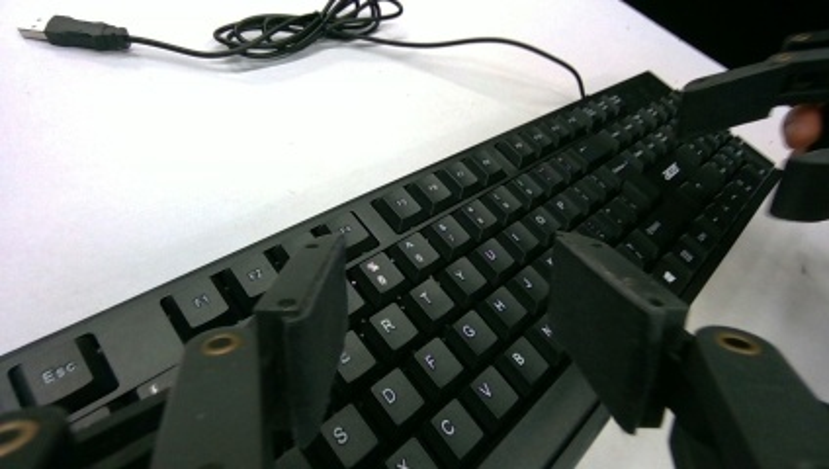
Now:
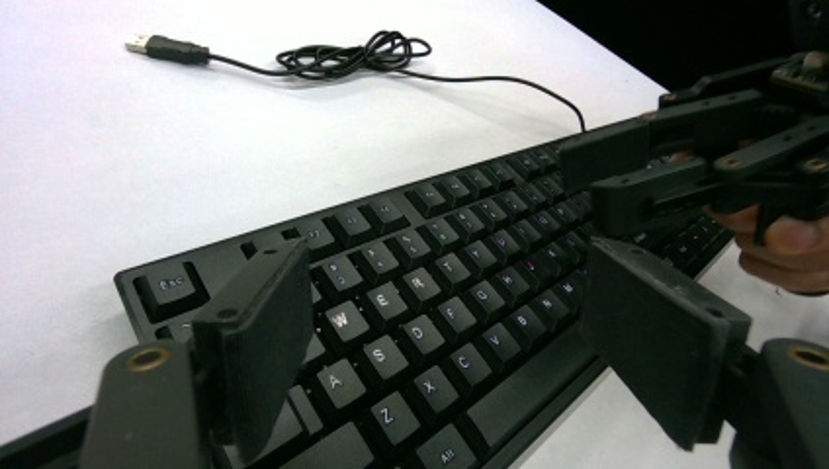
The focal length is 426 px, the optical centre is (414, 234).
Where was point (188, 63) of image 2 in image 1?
[103, 49]
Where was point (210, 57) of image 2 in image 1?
[129, 40]
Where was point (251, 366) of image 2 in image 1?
on the gripper
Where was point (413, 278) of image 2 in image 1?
[384, 319]
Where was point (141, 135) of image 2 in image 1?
[41, 151]
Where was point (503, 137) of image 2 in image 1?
[491, 111]
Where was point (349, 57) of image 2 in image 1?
[304, 27]
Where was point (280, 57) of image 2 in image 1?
[218, 34]
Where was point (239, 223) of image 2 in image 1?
[169, 258]
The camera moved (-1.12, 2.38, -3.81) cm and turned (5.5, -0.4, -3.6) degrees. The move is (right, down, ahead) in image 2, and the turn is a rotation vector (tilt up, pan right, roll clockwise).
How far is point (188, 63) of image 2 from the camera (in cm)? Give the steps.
Same point in image 1: (103, 49)
Lens distortion: small
Corrected for the turn = (103, 49) rotated by (-5.5, 0.4, 3.6) degrees = (130, 79)
Disparity in x = 130 − 188 = -58 px
Pixels from centre = 130 − 414 = -284 px
Depth = (focal length × move right − pixels from centre × move ahead) ÷ disparity = (426 × (-1.12) − (-284) × (-3.81)) ÷ (-58) = (-477.12 − 1082.04) ÷ (-58) = -1559.16 ÷ (-58) = 26.9 cm
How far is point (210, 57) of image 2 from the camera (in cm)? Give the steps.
Same point in image 1: (129, 40)
Lens distortion: small
Corrected for the turn = (129, 40) rotated by (-5.5, 0.4, 3.6) degrees = (155, 72)
Disparity in x = 155 − 210 = -55 px
Pixels from centre = 155 − 414 = -259 px
Depth = (focal length × move right − pixels from centre × move ahead) ÷ disparity = (426 × (-1.12) − (-259) × (-3.81)) ÷ (-55) = (-477.12 − 986.79) ÷ (-55) = -1463.91 ÷ (-55) = 26.6 cm
